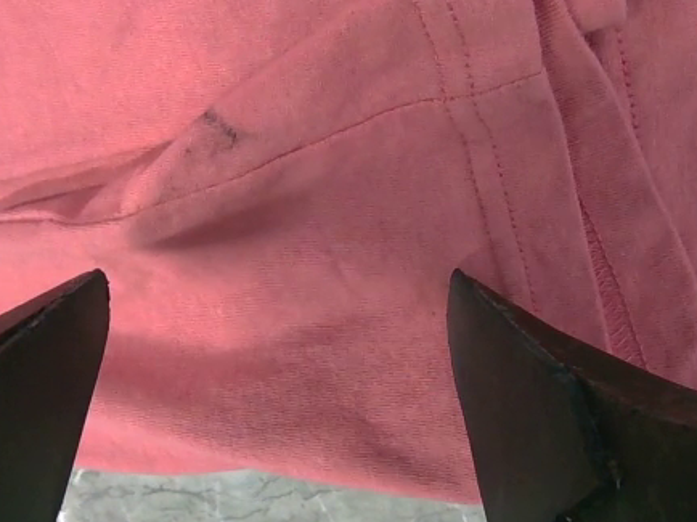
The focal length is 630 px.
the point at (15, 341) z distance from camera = 10 centimeters
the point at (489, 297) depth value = 13 centimeters
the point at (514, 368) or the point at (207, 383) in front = the point at (514, 368)
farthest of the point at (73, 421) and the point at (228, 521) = the point at (228, 521)
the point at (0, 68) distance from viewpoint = 17 centimeters
